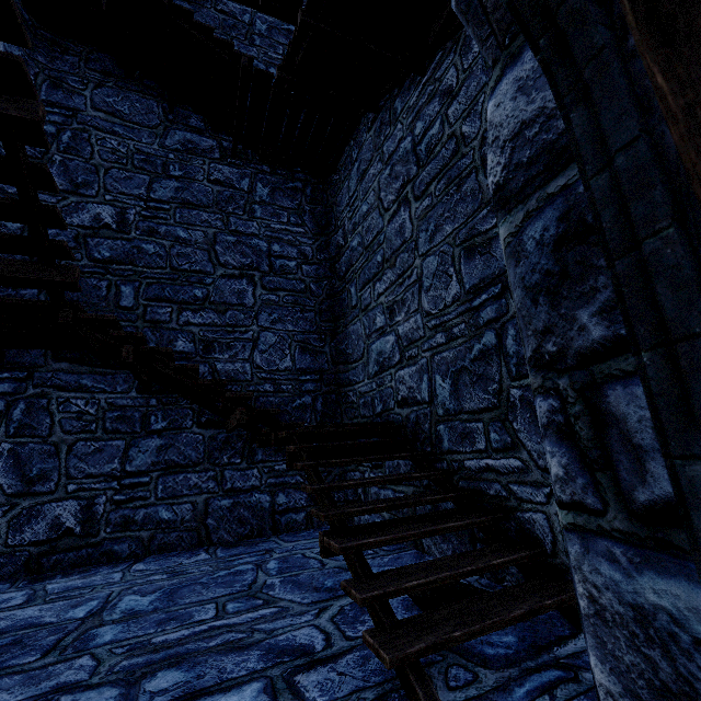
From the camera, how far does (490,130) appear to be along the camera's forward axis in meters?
1.54

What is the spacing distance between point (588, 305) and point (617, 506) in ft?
1.96

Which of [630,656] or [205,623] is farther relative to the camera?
[205,623]

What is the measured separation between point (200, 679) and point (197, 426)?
4243 millimetres

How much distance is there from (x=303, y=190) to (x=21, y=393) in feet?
21.8

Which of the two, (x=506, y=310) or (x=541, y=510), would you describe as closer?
(x=541, y=510)

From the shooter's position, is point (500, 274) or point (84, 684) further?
point (500, 274)

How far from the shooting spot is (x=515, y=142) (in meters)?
1.38

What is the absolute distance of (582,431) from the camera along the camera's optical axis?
3.61ft

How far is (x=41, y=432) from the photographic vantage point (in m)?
5.25

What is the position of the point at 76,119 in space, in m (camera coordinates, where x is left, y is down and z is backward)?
(5.25, -4.41, -6.71)

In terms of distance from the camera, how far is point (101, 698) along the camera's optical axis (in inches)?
85.4

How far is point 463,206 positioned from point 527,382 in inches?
84.9

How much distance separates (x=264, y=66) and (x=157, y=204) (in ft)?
16.6

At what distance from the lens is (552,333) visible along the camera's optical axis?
1207 millimetres

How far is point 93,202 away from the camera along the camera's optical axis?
6426mm

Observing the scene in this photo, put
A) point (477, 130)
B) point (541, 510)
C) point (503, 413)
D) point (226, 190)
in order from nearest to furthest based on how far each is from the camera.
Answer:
1. point (541, 510)
2. point (503, 413)
3. point (477, 130)
4. point (226, 190)

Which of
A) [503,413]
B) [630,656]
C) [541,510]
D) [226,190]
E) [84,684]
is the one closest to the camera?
[630,656]

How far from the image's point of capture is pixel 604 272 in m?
1.06

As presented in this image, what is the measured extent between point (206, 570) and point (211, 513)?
1.41m

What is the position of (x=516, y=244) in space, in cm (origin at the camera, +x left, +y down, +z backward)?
(-65, -41, -138)

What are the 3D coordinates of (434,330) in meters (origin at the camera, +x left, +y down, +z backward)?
(-1.07, -0.26, -4.46)

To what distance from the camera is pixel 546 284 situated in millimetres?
1237
